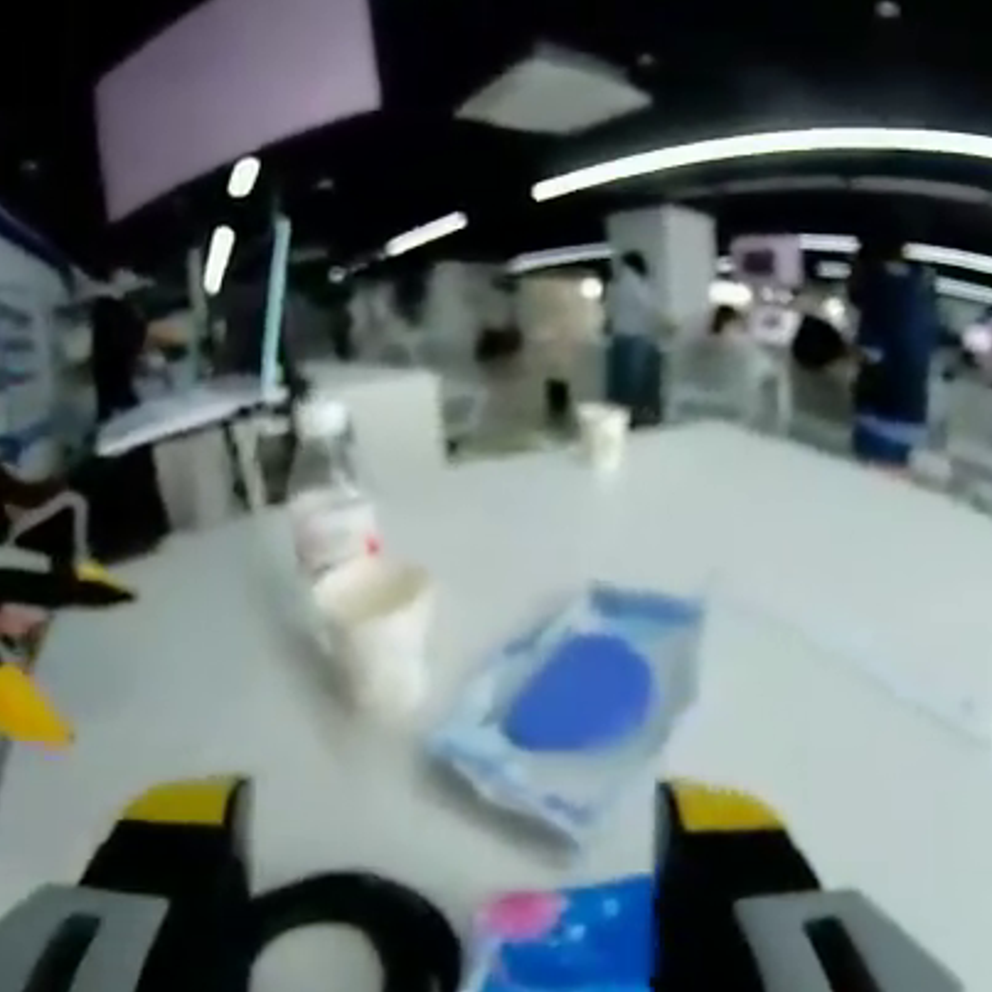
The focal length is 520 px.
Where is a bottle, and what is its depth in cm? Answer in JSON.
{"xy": [328, 505], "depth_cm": 31.5}
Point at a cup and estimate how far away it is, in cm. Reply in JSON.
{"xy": [372, 599], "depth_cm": 33.1}
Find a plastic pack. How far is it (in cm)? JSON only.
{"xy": [562, 722], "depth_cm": 27.7}
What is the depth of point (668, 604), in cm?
34.7
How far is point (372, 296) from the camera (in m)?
4.462
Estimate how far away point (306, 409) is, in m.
0.302
